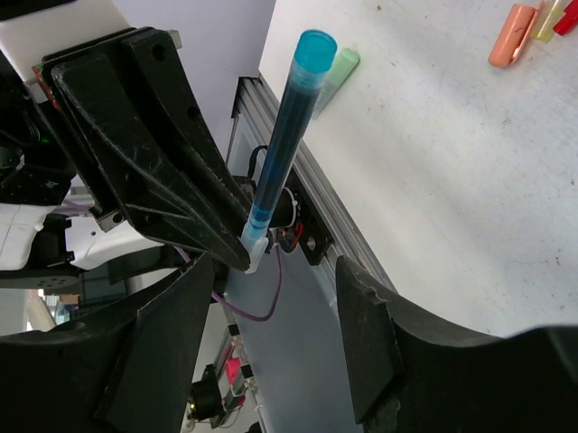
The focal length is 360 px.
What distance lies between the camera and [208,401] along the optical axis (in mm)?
1027

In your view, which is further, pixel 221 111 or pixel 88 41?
pixel 221 111

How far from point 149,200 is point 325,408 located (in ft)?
1.65

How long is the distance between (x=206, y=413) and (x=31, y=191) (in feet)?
3.13

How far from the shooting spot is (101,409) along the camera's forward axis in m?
0.07

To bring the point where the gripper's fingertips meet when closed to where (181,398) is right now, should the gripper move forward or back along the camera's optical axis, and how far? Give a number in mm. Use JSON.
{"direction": "back", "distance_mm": 43}

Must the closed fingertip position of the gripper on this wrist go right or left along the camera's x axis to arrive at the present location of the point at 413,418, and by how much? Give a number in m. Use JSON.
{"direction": "right", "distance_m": 0.030}

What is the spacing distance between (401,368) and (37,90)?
18.4cm

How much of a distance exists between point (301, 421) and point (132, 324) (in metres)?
0.67

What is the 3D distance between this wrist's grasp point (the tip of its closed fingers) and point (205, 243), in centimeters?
6.0

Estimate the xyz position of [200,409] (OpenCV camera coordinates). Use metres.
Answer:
(-0.257, 0.547, 1.020)

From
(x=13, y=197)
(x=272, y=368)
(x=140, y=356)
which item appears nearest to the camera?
(x=140, y=356)

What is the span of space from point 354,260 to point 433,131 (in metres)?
0.20

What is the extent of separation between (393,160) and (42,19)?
322 millimetres

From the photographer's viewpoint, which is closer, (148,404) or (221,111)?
(148,404)

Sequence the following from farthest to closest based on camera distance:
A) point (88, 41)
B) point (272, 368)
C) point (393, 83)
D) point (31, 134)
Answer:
point (272, 368), point (393, 83), point (31, 134), point (88, 41)

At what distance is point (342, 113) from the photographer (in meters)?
0.46

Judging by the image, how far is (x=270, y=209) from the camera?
0.15 meters

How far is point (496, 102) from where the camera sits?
0.921ft

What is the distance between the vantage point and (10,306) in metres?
1.70

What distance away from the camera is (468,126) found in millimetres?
304

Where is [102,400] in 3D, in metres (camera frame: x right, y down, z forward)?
(-0.034, 0.033, 0.064)

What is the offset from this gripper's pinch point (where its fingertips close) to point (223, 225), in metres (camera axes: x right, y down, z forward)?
(-0.027, -0.015, 0.030)

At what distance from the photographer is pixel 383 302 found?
9.3cm

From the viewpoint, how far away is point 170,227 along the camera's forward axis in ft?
0.69

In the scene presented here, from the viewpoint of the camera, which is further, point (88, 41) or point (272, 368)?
point (272, 368)

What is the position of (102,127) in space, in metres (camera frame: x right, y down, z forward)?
(-0.085, -0.043, 0.159)
